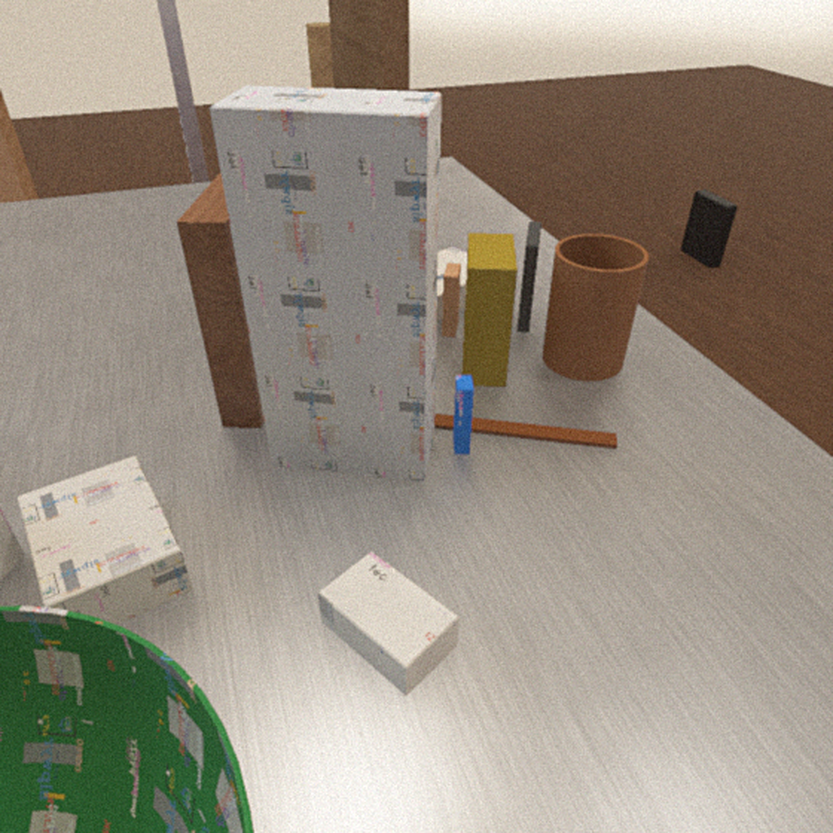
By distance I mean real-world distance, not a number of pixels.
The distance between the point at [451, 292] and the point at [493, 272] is 9 cm.
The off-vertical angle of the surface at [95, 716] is 27°.
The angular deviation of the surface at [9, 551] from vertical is 0°.
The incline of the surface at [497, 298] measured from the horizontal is 90°.
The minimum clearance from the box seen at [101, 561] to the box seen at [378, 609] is 7 cm.
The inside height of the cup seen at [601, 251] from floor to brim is 9 cm.
